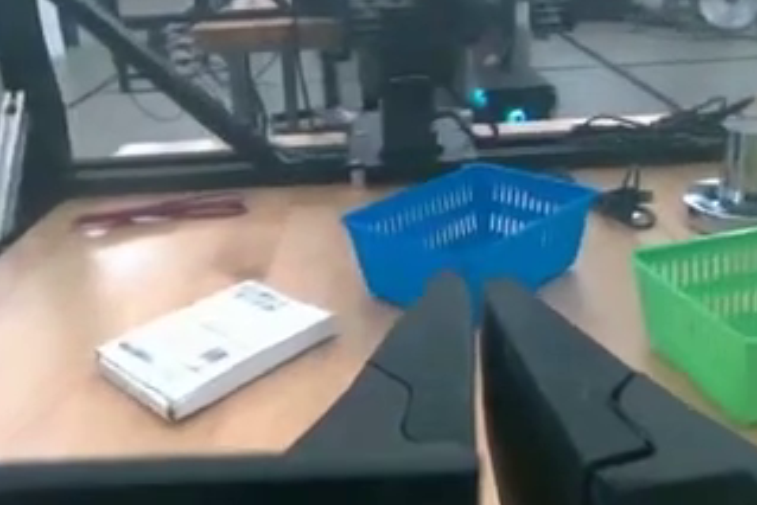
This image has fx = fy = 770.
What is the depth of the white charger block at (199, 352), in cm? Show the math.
Physical size ≈ 11.5 cm
Edge pixels: (125, 390), (299, 303)
Size in pixels = √((299 - 125)² + (390 - 303)²) = 195 px
Distance from the camera = focal length · physical size / size in pixels = 770 · 11.5 / 195 = 45.4 cm
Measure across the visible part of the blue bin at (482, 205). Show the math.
Physical size ≈ 17.4 cm
Edge pixels: (367, 279), (595, 191)
Size in pixels = √((595 - 367)² + (279 - 191)²) = 244 px
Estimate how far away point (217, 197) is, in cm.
71.9
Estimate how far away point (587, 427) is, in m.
0.065
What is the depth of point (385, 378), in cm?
7.2
